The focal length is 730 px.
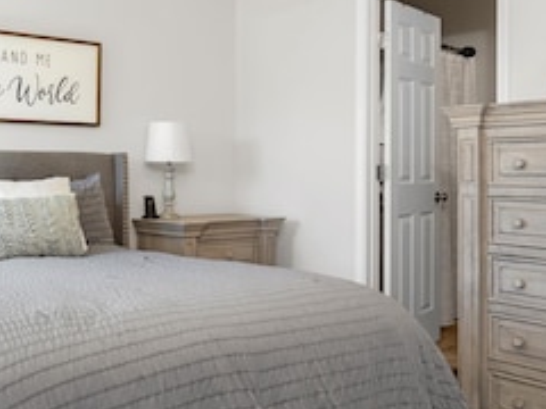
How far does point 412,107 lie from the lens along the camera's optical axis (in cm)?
439

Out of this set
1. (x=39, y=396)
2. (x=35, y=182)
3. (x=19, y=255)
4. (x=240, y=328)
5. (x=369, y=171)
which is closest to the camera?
(x=39, y=396)

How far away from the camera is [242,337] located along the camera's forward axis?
6.24 feet

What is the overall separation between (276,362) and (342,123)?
8.18ft

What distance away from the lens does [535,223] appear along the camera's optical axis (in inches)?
119

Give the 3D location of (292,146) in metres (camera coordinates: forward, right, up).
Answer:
(4.51, 0.10, 0.35)

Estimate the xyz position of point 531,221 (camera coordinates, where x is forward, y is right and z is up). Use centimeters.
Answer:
(303, 97, -6)

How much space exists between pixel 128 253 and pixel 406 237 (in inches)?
71.0

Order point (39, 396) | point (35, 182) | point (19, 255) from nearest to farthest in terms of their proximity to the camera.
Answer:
point (39, 396) → point (19, 255) → point (35, 182)

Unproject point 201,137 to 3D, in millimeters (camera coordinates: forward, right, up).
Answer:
(4608, -466, 423)

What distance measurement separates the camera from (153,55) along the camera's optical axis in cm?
433

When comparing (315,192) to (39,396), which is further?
(315,192)

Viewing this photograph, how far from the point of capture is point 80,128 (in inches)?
156

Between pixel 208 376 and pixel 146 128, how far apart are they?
8.99ft

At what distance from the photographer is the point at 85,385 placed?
5.09 feet

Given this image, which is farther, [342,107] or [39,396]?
[342,107]

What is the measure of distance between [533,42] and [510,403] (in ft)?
5.14

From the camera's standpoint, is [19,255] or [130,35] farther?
[130,35]

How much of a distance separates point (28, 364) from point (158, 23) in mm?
3178

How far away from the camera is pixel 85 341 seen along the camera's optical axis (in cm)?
165

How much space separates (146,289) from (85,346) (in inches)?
20.7

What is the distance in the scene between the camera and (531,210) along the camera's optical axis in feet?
9.93

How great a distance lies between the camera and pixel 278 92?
15.0ft
